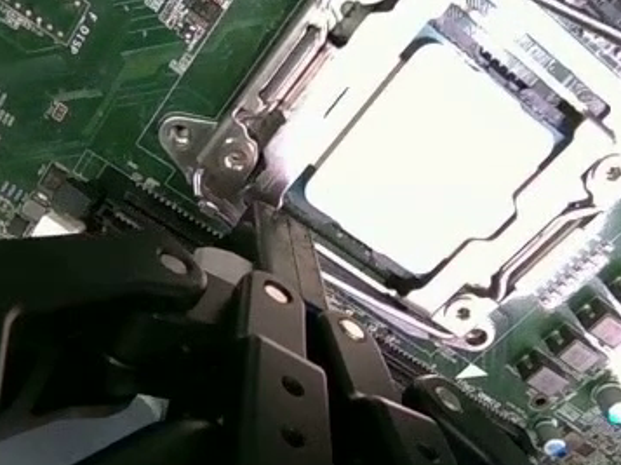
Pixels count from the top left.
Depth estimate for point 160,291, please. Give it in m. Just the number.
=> 0.105
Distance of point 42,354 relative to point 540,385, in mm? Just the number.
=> 141
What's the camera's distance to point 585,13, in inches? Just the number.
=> 6.0
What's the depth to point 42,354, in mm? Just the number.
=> 92
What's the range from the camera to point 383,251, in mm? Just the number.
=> 166
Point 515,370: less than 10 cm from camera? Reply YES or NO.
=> NO
